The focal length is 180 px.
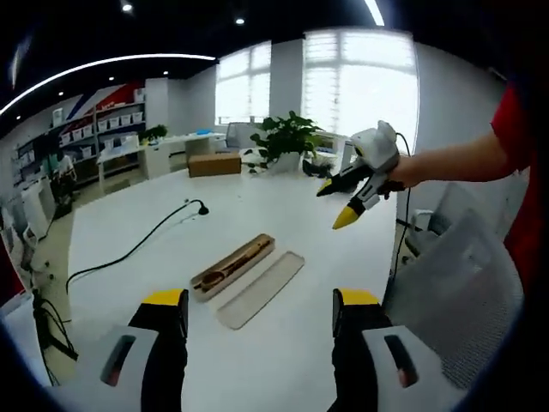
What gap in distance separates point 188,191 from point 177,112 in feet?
18.826

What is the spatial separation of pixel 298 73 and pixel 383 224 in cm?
293.1

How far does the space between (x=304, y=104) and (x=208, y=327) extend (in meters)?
3.093

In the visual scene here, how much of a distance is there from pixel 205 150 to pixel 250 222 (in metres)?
3.240

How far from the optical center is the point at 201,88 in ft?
14.040

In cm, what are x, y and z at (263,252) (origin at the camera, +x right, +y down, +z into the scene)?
(-0.9, 10.8, 42.7)

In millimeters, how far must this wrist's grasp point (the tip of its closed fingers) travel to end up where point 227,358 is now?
217

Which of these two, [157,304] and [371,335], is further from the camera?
[157,304]

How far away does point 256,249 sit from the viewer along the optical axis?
1.413 feet

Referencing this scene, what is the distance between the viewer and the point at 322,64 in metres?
2.089

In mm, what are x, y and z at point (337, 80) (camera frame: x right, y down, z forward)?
(1042, -1896, 2064)

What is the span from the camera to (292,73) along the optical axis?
2473mm

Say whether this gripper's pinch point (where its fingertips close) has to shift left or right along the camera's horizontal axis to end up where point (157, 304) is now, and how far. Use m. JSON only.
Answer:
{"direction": "left", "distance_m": 0.059}

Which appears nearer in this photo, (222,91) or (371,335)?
(371,335)

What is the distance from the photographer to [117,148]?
2383 millimetres

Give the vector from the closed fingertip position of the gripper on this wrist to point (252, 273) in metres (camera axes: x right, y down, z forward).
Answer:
(-0.031, 0.096, 0.263)

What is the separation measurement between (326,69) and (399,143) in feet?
5.123

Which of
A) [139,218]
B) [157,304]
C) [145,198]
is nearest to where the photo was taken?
[157,304]

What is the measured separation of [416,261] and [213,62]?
5531 millimetres

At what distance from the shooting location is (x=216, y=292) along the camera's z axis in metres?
0.325

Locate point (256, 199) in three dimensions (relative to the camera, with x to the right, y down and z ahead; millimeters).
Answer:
(-46, -33, 722)

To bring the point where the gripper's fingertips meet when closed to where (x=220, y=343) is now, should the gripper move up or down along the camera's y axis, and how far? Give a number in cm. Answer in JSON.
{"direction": "down", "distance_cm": 17.7}

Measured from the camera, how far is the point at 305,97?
2.524m

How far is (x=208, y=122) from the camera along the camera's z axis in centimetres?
451.5

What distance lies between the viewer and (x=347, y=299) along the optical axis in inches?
3.45

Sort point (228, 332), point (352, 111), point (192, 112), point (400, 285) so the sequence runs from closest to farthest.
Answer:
point (228, 332) < point (400, 285) < point (352, 111) < point (192, 112)

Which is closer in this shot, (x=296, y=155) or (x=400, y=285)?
(x=400, y=285)
